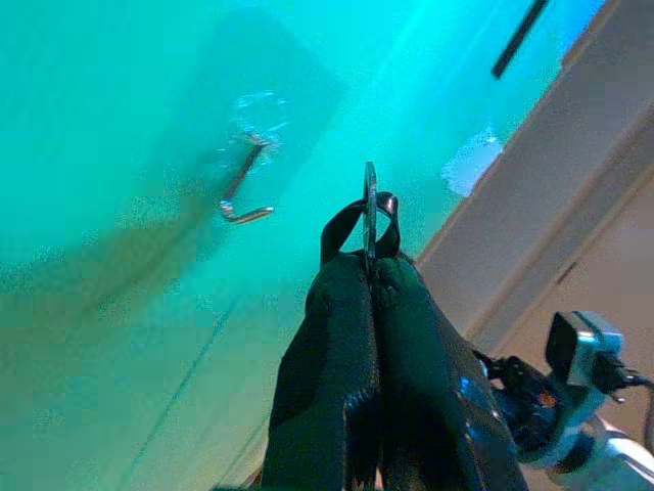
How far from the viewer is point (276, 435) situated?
0.060 m

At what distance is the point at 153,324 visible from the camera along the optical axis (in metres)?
0.142

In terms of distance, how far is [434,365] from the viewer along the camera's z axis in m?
0.062

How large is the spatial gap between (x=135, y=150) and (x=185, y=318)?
7.6cm

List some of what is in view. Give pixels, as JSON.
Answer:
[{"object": "thin silver metal key ring", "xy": [368, 215]}, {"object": "bent wire hook", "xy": [237, 181]}]

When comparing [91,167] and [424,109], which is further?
[424,109]

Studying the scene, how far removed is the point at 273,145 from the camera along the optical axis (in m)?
0.127

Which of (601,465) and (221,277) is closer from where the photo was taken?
(221,277)

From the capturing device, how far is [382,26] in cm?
13.2

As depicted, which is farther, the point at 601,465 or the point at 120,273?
the point at 601,465

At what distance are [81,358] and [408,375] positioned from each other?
0.367 feet

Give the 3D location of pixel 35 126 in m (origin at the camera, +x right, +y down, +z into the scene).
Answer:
(-0.058, -0.023, 0.080)

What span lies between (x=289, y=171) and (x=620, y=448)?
33.2 cm

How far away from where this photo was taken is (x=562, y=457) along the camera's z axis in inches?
12.26

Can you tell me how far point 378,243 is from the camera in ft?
0.316

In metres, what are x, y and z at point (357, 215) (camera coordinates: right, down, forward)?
(0.006, -0.007, 0.097)

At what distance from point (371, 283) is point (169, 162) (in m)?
0.060

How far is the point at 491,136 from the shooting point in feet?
0.943
